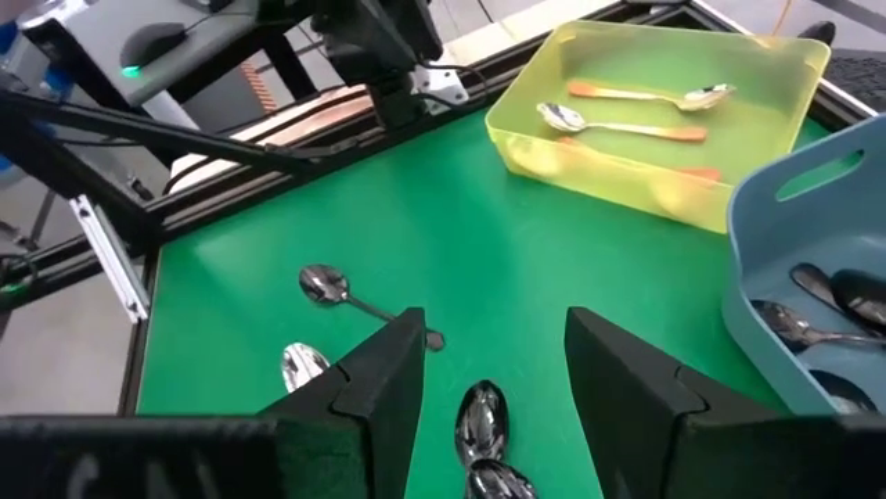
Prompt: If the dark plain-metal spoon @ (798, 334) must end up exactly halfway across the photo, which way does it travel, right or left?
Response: left

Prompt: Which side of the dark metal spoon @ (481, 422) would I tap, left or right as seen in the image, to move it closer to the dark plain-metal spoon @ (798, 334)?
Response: left

